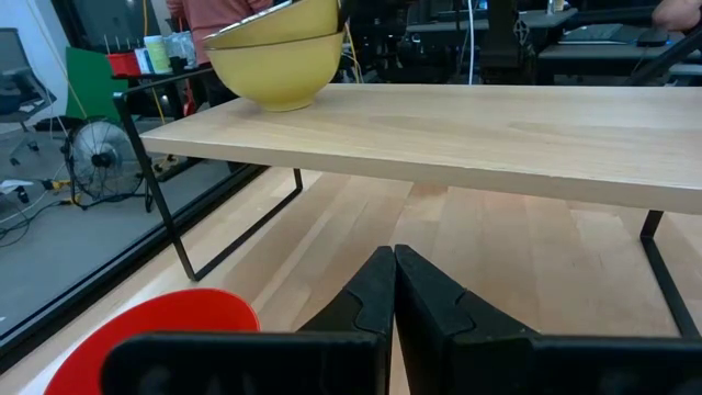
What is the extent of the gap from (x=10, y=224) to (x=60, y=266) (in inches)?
36.56

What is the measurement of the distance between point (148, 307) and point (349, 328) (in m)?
0.249

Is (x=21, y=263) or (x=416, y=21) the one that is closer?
(x=416, y=21)

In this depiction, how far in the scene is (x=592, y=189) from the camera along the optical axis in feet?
0.518

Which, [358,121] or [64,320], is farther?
[64,320]

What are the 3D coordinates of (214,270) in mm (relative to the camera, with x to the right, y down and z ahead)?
(-144, 71, 366)

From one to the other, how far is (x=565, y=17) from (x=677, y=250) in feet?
3.861

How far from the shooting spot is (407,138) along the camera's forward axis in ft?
0.723

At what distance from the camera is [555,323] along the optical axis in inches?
10.82

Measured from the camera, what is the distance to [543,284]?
0.313m

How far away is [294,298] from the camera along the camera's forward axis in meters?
0.322

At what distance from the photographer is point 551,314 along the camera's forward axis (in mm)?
283

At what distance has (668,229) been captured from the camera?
36.3 centimetres

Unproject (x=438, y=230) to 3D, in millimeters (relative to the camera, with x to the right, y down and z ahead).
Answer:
(95, 33, 400)

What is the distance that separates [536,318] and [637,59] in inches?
37.99

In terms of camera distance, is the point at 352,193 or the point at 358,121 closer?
the point at 358,121

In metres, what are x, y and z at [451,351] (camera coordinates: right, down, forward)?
(0.016, 0.024, 0.057)

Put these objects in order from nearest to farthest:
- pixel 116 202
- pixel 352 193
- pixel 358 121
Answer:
pixel 358 121 → pixel 352 193 → pixel 116 202

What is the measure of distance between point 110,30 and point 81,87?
2.434ft

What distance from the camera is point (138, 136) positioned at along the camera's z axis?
0.269 m

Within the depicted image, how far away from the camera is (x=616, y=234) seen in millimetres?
367

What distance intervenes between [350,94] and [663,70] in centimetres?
57.4

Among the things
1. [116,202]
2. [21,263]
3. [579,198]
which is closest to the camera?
[579,198]
